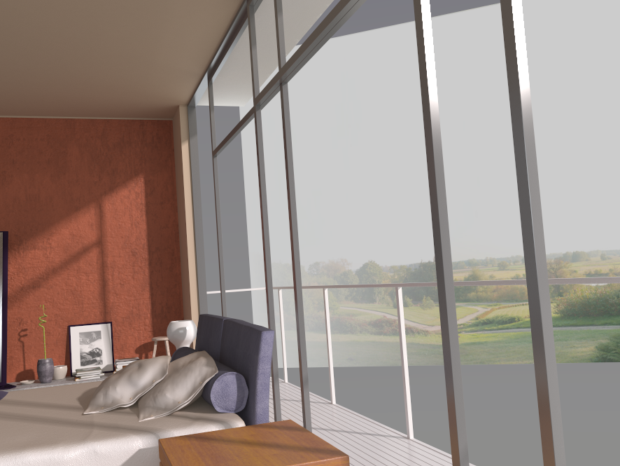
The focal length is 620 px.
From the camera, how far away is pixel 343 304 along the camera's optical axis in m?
23.7

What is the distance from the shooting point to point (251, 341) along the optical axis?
2.97 meters

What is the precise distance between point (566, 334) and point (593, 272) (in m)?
2.27

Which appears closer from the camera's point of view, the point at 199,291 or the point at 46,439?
the point at 46,439

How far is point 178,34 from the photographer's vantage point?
16.2 feet

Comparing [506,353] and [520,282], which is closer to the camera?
[520,282]

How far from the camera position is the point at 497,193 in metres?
22.0

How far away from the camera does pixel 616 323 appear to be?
67.4 feet

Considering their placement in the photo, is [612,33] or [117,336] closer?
[117,336]

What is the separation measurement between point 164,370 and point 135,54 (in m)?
3.14

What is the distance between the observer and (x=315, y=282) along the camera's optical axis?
24112 millimetres

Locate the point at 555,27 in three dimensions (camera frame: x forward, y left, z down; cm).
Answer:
(2157, -845, -707)

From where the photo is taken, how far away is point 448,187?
888 inches

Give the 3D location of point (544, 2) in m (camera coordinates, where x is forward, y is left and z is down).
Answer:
(21.74, -8.13, -8.00)

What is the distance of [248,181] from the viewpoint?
2526 cm

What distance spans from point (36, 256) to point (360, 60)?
19100 mm

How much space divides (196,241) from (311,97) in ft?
61.0

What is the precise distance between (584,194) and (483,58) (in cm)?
594

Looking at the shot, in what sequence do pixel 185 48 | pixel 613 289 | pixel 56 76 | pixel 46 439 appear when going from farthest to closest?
pixel 613 289, pixel 56 76, pixel 185 48, pixel 46 439

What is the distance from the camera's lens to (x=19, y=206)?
22.1 feet

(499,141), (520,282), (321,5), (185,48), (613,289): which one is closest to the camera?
(520,282)

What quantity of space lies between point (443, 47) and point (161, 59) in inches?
756

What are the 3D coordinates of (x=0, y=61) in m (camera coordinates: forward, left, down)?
(5.20, 2.61, -1.45)
